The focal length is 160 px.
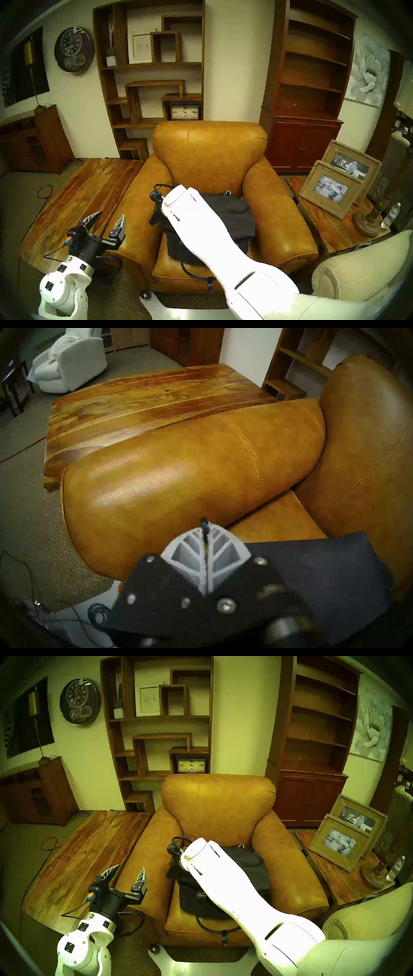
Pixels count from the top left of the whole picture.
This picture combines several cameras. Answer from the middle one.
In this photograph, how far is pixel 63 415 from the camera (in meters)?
0.59

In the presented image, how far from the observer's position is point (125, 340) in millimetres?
2343

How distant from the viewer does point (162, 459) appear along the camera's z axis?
260 millimetres

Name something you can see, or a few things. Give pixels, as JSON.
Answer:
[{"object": "black fabric", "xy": [324, 573]}]

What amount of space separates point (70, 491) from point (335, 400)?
674 mm

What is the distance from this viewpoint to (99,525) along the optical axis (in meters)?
0.21

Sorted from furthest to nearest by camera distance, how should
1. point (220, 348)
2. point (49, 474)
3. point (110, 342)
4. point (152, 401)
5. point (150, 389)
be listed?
point (110, 342)
point (220, 348)
point (150, 389)
point (152, 401)
point (49, 474)

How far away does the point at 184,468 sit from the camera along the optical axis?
10.32 inches

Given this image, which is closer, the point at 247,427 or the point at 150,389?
the point at 247,427

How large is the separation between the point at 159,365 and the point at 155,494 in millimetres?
2553

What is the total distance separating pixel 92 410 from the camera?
24.63 inches

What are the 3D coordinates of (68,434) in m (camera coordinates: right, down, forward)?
(-0.538, -0.200, 0.535)

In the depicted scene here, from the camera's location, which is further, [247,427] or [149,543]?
[247,427]

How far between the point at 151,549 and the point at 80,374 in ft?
7.26

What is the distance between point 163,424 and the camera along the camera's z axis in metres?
0.62

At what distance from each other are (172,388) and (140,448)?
67.7 centimetres

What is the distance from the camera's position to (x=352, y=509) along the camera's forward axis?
35.0cm

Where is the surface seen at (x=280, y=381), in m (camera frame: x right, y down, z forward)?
(0.712, -0.965, 1.327)
